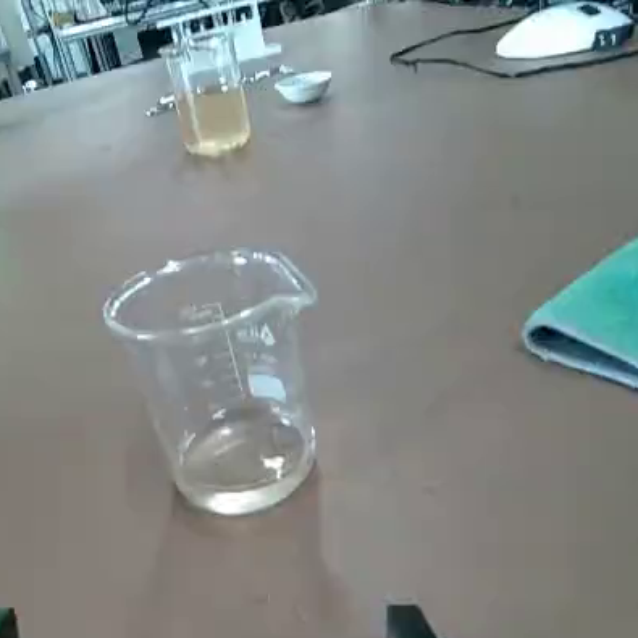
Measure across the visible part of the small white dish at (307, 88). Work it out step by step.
Actual size ≈ 6.4 cm
Edge pixels: (275, 87), (327, 87)
Apparent size = 327 − 275 = 52 px
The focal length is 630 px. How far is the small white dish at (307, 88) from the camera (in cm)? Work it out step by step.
Distance = focal length × actual size / apparent size = 630 × 6.4 / 52 = 77.5 cm
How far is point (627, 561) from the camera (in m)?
0.166
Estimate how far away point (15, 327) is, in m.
0.382
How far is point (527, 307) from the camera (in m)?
0.279
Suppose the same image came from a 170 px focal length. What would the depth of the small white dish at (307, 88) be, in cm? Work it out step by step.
Distance = focal length × actual size / apparent size = 170 × 6.4 / 52 = 20.9 cm
